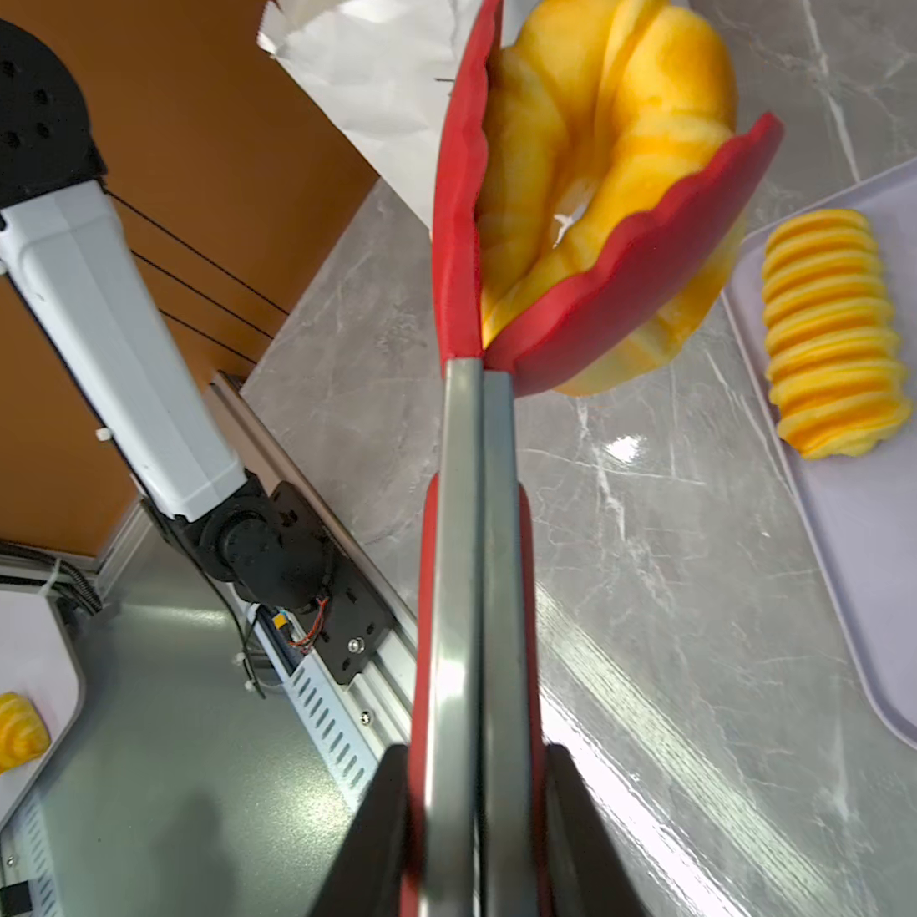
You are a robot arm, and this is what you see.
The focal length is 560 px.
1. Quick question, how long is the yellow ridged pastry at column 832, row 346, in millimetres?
142 millimetres
